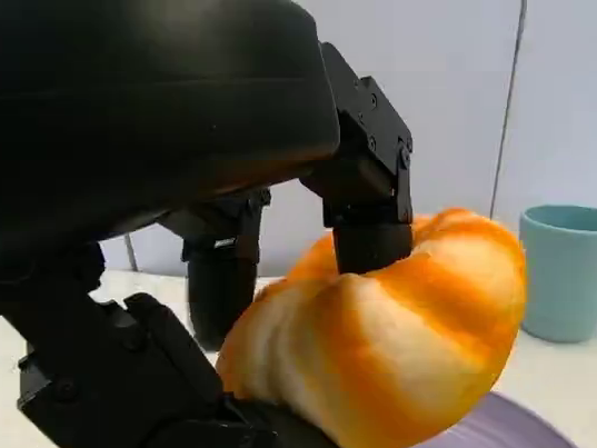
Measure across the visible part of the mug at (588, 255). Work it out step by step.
Actual size ~ 11.4 cm
Endpoints: (588, 207), (588, 339)
Size in the image = 339 - 207 = 132 px
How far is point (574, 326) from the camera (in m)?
0.354
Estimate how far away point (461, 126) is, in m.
0.444
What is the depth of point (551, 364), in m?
0.336
